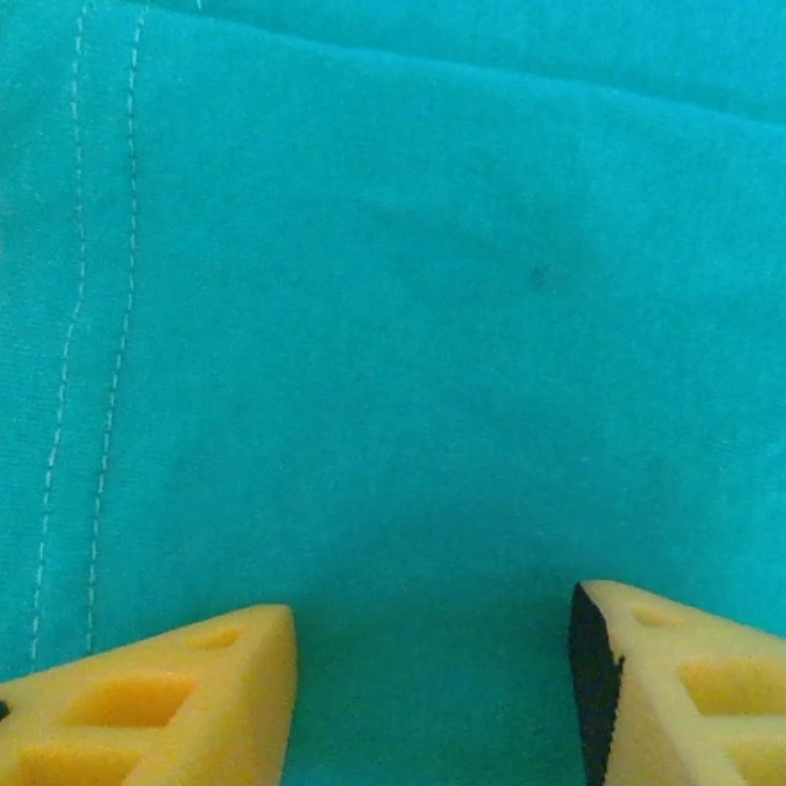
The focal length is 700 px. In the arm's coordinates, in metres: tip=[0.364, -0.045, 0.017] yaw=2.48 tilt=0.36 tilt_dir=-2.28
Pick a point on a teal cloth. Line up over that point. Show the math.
Teal cloth: at (398, 341)
Where the gripper would land: (431, 615)
Error right in the picture: about -0.003 m
Error up in the picture: about 0.038 m
Picture right, in the arm's axes = (cos(yaw), sin(yaw)) = (cos(2.48), sin(2.48)) = (-0.789, 0.614)
Picture up, in the arm's axes = (-sin(yaw), cos(yaw)) = (-0.614, -0.789)
Move = error right * picture right + error up * picture up = -0.003 * (-0.789, 0.614) + 0.038 * (-0.614, -0.789) = (-0.021, -0.032) m
Target = tip + move = (0.364, -0.045) + (-0.021, -0.032) = (0.343, -0.077) m
Length of the move = sqrt((-0.021)^2 + (-0.032)^2) = 0.038 m
Already lined up (within 0.02 m)? 0.038 >= 0.02, so no
